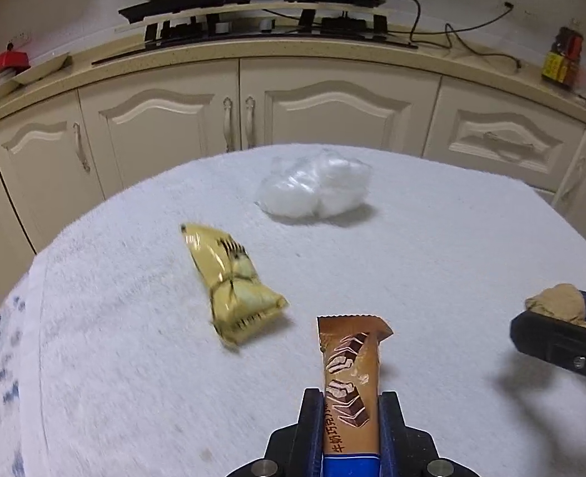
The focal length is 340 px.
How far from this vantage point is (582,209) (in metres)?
0.723

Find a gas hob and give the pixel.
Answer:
[214,8]

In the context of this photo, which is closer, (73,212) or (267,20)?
(267,20)

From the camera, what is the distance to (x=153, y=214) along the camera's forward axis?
0.271m

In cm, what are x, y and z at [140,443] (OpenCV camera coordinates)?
(-7.4, 8.7, 12.8)

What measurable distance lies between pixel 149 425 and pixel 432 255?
202 millimetres

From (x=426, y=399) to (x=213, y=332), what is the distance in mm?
115

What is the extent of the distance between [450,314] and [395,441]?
128mm

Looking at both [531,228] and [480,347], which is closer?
[480,347]

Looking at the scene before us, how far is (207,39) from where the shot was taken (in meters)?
0.650

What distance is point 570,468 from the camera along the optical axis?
0.328ft

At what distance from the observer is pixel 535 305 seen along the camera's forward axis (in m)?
0.135

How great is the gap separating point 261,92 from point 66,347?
1.984 ft

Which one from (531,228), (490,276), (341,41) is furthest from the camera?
(341,41)

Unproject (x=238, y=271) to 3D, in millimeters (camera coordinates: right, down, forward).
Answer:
(-29, 17, 186)

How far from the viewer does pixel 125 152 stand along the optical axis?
29.34 inches

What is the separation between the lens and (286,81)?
64.3 centimetres

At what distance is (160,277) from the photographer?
214mm
